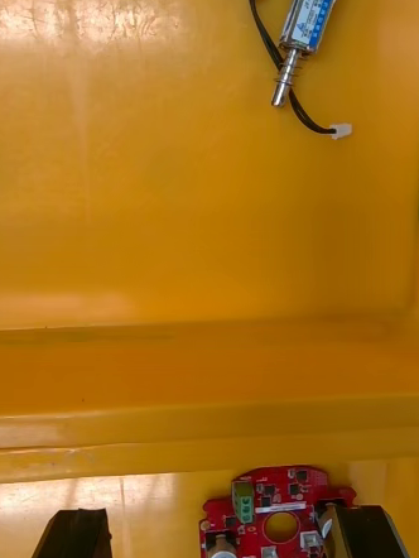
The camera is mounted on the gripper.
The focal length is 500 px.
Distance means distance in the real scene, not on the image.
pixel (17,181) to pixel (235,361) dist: 0.122 m
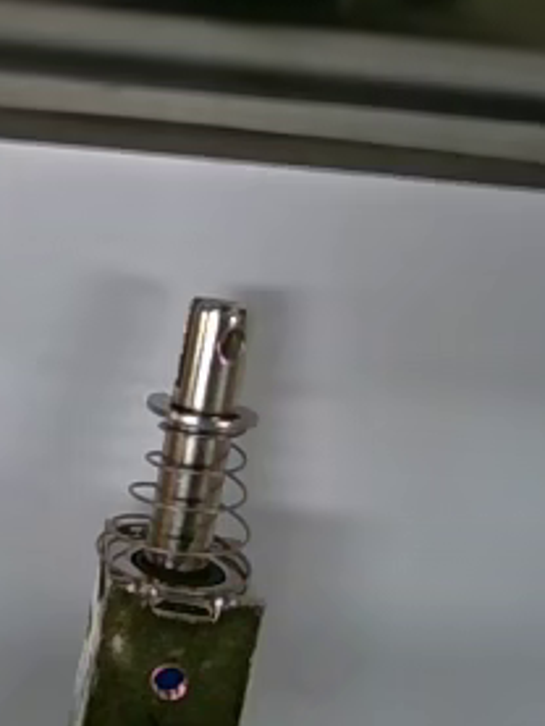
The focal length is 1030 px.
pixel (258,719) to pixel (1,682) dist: 0.029 m
